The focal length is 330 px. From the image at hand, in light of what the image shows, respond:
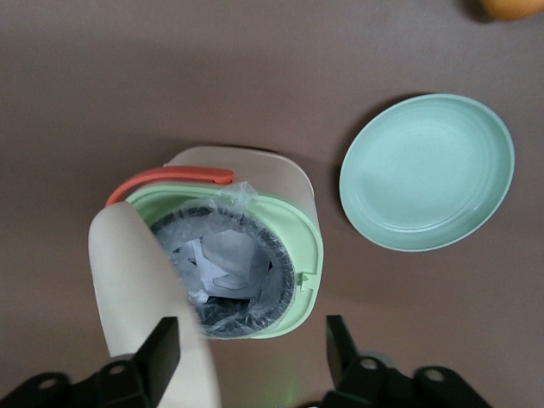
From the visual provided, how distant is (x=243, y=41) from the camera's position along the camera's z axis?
0.362m

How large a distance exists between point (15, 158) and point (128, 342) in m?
0.395

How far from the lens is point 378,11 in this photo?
339 mm

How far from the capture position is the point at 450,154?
0.393 meters

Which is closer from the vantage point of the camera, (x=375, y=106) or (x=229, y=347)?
(x=375, y=106)

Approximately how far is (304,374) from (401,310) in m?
0.213

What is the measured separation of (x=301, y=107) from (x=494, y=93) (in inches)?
8.49

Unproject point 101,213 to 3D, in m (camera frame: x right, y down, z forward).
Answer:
(-0.130, 0.007, 0.254)

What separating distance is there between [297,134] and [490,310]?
15.72 inches

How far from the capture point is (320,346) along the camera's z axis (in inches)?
21.75

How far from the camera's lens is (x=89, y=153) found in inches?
16.98

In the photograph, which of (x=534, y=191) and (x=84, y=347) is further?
(x=84, y=347)

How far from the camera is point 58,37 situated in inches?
14.71

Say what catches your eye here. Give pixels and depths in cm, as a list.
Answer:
- trash bin (226, 269): 30.4 cm

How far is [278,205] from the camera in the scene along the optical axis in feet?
0.878

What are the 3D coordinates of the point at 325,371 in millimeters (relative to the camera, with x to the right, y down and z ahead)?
(94, 294, 579)

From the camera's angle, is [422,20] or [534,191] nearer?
[422,20]

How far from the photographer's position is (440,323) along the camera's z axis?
0.513 m
